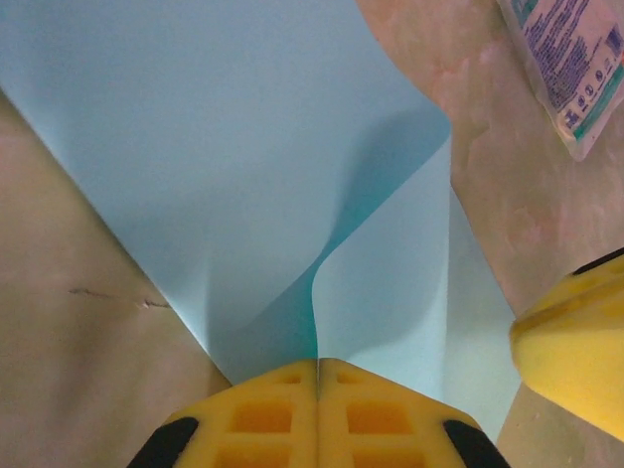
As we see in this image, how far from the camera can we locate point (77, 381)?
70 millimetres

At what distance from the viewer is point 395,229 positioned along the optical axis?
11.8cm

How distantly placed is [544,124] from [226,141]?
0.168 metres

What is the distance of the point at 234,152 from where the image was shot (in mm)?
91

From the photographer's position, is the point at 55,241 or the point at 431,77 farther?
the point at 431,77

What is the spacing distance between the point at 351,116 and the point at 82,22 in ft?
0.224

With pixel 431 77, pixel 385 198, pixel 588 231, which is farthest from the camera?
pixel 588 231

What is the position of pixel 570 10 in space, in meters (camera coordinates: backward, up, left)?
(-0.200, 0.116, -0.135)

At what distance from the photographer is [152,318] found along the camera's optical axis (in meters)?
0.078

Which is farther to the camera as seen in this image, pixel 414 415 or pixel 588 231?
pixel 588 231

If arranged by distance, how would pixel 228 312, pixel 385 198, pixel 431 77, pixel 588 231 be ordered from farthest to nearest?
pixel 588 231 → pixel 431 77 → pixel 385 198 → pixel 228 312

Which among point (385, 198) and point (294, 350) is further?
point (385, 198)

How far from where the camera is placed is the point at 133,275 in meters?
0.077

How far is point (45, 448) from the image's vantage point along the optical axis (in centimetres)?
6.6

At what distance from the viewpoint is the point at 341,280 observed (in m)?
0.105

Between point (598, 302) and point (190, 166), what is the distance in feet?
0.358

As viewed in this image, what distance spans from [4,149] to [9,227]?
0.044ft

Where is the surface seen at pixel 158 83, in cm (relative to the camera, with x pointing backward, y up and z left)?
(-8.3, 3.2, 3.3)

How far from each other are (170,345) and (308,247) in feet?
0.130

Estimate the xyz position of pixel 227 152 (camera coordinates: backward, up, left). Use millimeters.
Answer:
(-90, 19, 20)

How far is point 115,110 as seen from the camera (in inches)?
3.06

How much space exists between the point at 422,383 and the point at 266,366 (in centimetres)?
5.5

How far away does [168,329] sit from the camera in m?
0.080
